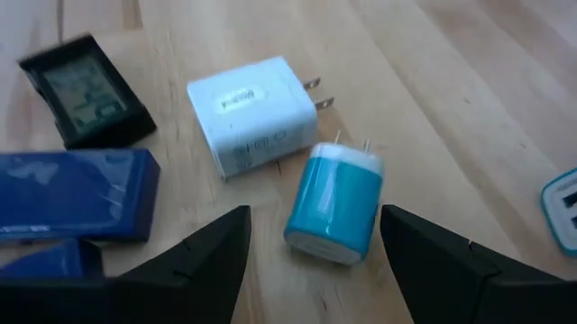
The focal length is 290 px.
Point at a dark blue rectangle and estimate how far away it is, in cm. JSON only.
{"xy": [73, 195], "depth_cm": 10.1}
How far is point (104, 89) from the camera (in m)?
0.132
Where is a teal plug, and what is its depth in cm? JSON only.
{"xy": [335, 202], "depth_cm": 9.2}
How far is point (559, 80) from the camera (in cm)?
16.6
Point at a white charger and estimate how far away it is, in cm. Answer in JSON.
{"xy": [252, 114], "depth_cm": 10.7}
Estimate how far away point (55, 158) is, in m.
0.108
